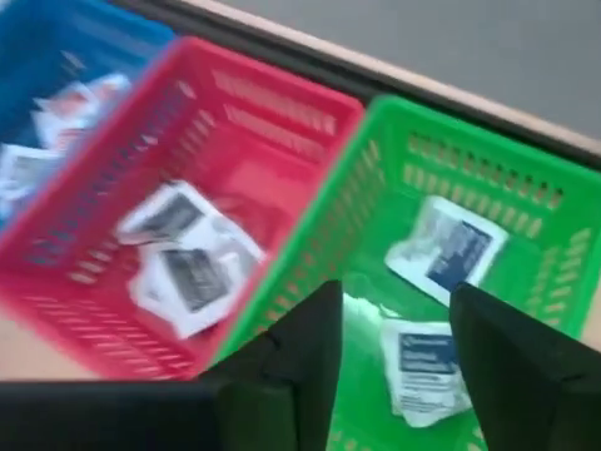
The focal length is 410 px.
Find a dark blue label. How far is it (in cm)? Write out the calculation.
Pixel: (467, 243)
Endpoints: (439, 283), (476, 228)
Span in pixels = √((476 − 439)² + (283 − 228)²) = 66 px
True span ≈ 3.5 cm
Distance from the camera = focal length × true span ÷ span in pixels = 410 × 3.5 ÷ 66 = 21.7 cm
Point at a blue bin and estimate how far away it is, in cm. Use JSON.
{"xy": [50, 43], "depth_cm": 25.6}
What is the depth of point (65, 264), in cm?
20.1
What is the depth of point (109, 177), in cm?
20.5
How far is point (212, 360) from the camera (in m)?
0.150
